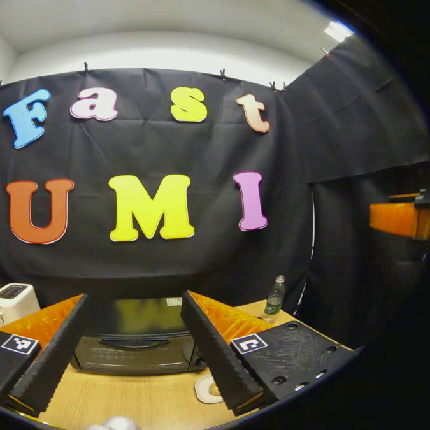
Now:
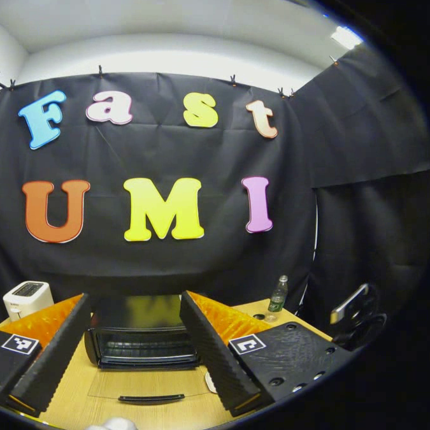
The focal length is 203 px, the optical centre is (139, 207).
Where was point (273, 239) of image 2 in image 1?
[268, 237]
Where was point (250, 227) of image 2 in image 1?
[243, 225]
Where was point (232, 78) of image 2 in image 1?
[221, 72]
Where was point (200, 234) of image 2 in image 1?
[190, 232]
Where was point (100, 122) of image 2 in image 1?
[84, 119]
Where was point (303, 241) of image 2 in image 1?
[300, 238]
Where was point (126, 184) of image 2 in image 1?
[111, 182]
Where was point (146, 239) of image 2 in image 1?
[133, 239]
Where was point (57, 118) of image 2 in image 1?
[41, 116]
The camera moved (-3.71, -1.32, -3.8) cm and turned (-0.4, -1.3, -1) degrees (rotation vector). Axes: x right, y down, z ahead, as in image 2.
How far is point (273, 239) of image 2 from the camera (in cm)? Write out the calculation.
In image 1: (268, 237)
Lens distortion: too large to triangulate
Estimated depth ≈ 81.3 cm
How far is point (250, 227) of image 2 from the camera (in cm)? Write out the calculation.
In image 1: (243, 225)
Lens distortion: too large to triangulate
Estimated depth ≈ 80.8 cm
